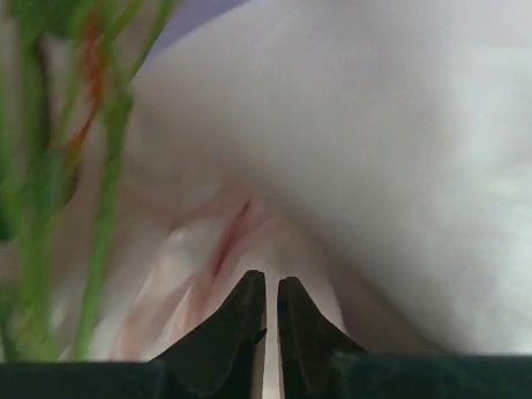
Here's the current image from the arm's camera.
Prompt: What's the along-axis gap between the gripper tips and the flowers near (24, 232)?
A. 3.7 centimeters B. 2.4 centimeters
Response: B

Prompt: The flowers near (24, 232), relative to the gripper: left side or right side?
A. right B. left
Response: B

